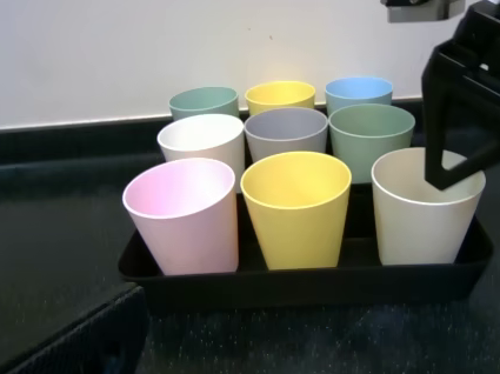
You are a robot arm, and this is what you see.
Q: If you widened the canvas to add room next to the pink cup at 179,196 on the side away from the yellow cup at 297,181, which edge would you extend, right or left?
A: left
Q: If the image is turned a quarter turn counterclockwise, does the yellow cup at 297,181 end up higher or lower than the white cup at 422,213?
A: lower
